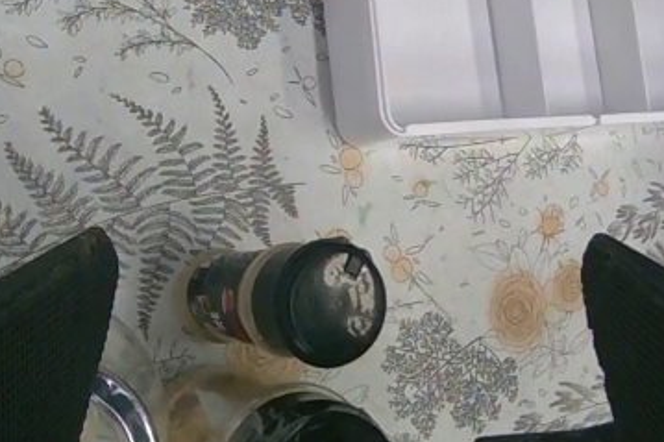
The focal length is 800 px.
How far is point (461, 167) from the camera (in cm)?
42.2
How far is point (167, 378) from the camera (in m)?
0.328
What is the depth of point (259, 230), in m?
0.358
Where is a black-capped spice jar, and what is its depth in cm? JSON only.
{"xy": [291, 300], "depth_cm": 24.7}
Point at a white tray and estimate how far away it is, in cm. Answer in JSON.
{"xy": [504, 28], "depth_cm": 43.4}
